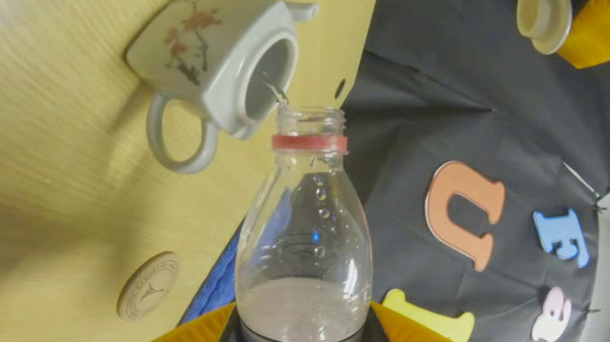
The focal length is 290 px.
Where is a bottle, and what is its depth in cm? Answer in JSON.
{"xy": [302, 250], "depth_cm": 9.8}
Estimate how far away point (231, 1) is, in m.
0.081
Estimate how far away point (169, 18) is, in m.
0.082
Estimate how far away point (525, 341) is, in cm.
55.6
